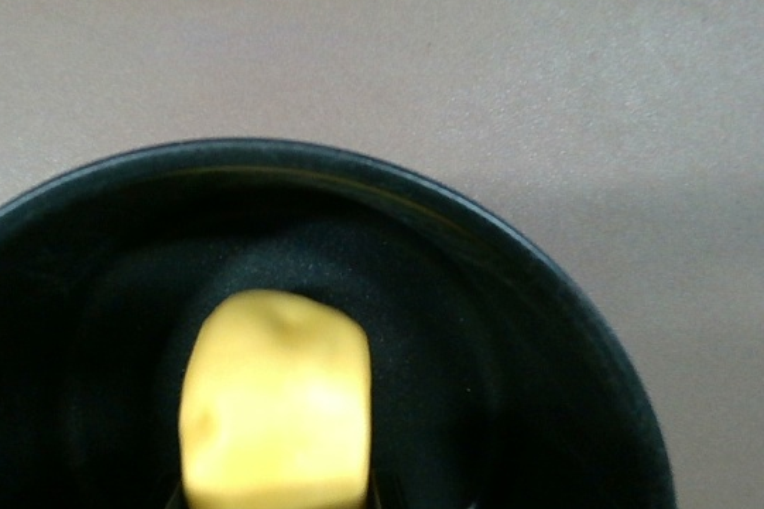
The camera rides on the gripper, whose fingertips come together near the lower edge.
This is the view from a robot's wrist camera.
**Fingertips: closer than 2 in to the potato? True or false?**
True

